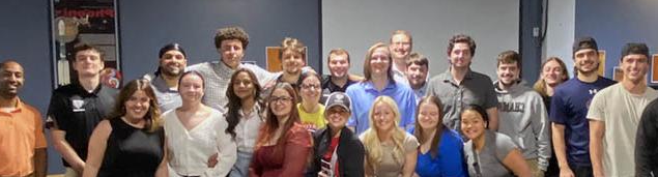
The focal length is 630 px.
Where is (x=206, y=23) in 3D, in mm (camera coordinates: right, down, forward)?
(-1082, -580, 5703)

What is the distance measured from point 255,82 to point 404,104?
97 cm

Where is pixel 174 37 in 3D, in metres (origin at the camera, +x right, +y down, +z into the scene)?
(-1.36, -0.45, 5.68)

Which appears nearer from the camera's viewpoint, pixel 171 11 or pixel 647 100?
pixel 647 100

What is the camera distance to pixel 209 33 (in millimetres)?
5728

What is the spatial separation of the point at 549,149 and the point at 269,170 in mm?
1811

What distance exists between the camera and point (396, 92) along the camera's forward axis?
12.8 ft

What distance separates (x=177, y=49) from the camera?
12.5 feet

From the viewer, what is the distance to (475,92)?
379cm

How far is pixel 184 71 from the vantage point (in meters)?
3.60

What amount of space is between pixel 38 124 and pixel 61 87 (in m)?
0.26

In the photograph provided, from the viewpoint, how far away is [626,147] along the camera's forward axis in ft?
11.0

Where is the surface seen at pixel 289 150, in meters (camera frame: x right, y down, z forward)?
(-0.20, 0.32, 3.22)

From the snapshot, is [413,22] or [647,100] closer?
[647,100]

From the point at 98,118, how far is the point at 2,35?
7.67ft

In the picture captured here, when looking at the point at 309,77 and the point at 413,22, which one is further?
the point at 413,22

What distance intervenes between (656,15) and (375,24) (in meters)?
2.99

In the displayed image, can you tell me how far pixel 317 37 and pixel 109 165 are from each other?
2939mm

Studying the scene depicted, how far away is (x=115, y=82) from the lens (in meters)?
5.53

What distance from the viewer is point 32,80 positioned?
5.51m

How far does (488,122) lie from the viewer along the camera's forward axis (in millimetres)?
3634
